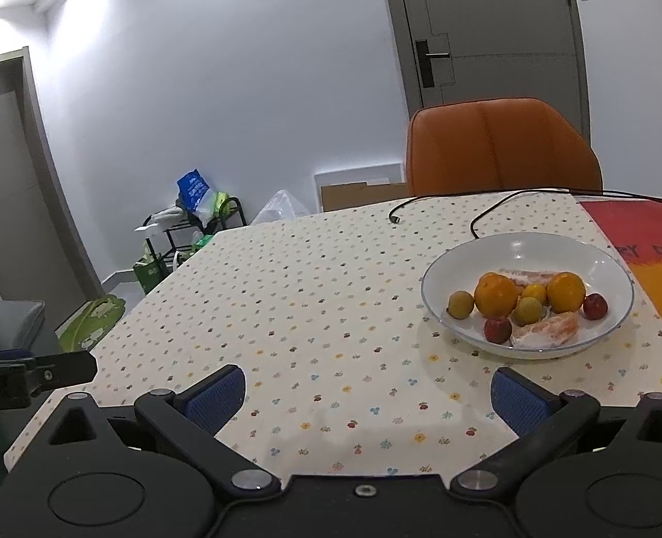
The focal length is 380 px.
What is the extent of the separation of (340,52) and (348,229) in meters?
1.391

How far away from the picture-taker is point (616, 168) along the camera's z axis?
1.254m

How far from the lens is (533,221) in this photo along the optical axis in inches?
20.43

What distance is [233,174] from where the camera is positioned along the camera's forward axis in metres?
2.083

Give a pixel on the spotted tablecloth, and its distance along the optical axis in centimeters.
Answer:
(323, 297), 46.3 centimeters

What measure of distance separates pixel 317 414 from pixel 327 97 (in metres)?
1.753

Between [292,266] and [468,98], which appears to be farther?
[468,98]

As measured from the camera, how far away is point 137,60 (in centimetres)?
186.6

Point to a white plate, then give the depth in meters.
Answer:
[608, 265], 0.317 meters

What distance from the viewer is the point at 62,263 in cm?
242.2

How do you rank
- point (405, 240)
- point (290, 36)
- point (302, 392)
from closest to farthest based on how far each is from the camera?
point (302, 392) → point (405, 240) → point (290, 36)

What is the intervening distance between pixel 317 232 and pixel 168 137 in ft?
6.059

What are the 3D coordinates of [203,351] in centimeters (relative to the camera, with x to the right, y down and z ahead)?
(-14.7, 9.3, 41.8)

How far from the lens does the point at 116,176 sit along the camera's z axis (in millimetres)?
2292

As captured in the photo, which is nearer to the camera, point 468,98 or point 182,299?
point 182,299

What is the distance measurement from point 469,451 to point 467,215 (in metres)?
0.429

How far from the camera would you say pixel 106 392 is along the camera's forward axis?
38.1cm

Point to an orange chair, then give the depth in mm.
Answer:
(501,148), 780 mm

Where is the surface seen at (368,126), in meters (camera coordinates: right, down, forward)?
(0.174, -0.697, 1.787)

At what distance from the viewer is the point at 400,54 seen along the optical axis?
5.157 feet
